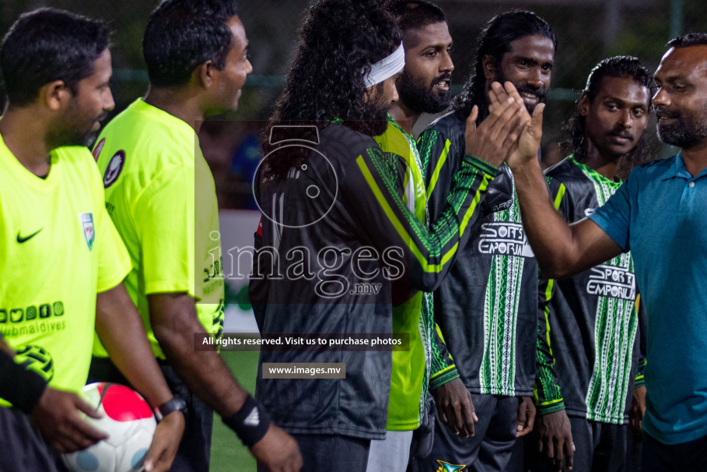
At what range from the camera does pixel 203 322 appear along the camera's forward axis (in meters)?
7.33

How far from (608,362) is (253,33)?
72.0ft

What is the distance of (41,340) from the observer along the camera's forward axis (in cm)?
657

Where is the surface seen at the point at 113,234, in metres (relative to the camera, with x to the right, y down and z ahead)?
(-0.67, 0.00, 6.96)

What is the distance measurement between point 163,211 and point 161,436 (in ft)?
2.04

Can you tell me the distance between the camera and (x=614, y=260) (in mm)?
9600

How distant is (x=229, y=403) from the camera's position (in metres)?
6.73

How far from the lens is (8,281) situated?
21.3 feet

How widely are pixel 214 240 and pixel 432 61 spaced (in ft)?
5.75

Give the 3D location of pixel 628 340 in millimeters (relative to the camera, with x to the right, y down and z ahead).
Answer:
(1047, 398, 9553)

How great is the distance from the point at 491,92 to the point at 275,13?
24.5 m

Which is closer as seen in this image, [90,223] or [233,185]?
[90,223]

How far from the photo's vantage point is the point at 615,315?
31.4ft

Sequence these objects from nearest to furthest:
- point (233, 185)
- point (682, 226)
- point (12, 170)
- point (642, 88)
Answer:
point (12, 170) < point (682, 226) < point (642, 88) < point (233, 185)

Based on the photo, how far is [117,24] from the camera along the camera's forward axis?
2662cm

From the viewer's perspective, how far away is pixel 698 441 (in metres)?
7.55

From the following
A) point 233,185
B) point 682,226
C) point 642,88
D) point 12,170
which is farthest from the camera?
point 233,185

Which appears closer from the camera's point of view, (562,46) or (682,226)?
(682,226)

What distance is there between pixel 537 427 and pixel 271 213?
2354 mm

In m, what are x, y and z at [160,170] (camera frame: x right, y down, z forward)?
(-0.54, -0.18, 6.97)

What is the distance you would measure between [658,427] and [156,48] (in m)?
1.95

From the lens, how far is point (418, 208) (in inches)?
305

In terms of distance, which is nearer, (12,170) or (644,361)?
(12,170)
